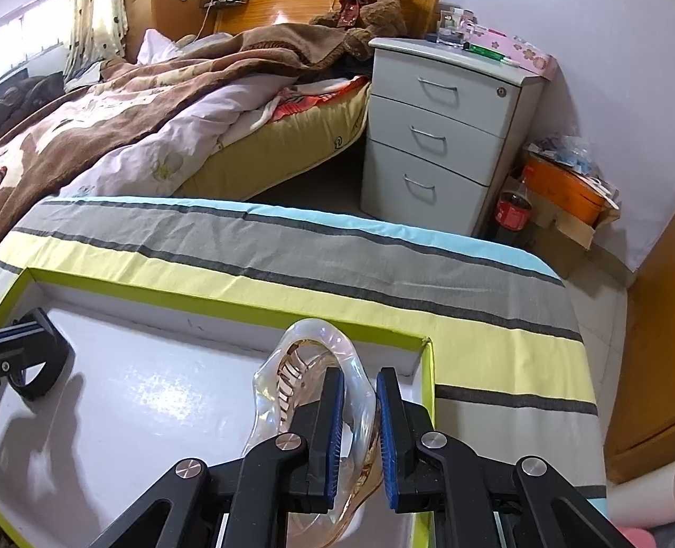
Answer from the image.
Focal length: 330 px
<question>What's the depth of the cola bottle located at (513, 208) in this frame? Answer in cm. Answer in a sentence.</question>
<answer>The camera is separated from the cola bottle located at (513, 208) by 81.1 centimeters.</answer>
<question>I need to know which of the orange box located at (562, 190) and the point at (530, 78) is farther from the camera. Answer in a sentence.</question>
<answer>Between the orange box located at (562, 190) and the point at (530, 78), the more distant from the lens is the orange box located at (562, 190).</answer>
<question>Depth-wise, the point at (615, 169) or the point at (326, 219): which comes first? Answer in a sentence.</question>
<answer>Between the point at (615, 169) and the point at (326, 219), the one closer to the camera is the point at (326, 219).</answer>
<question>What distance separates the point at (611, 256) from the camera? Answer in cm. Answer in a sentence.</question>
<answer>The point at (611, 256) is at a depth of 91.6 centimeters.</answer>
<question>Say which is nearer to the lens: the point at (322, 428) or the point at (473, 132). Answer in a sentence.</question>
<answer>Comparing how far the point at (322, 428) and the point at (473, 132) are from the camera, the nearer is the point at (322, 428).</answer>
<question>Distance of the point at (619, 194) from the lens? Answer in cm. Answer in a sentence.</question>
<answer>The z-distance from the camera to the point at (619, 194) is 79.9 centimeters.</answer>
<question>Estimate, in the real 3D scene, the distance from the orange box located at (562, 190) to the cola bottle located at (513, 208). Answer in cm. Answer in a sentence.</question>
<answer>The orange box located at (562, 190) and the cola bottle located at (513, 208) are 18.8 centimeters apart.</answer>
